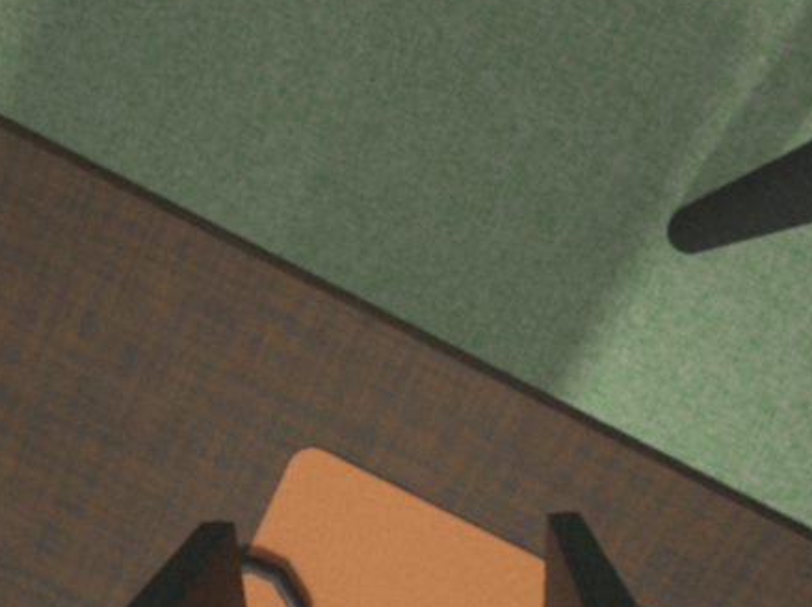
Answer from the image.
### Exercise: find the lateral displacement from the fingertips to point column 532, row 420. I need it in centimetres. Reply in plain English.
Best guess: 4.2cm to the right.

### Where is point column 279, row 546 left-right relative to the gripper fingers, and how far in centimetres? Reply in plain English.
It's 4.9cm to the left.

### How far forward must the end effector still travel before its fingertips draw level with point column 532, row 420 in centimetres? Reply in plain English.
Estimated 7.2cm.

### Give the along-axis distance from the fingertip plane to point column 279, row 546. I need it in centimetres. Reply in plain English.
Around 7.2cm forward.

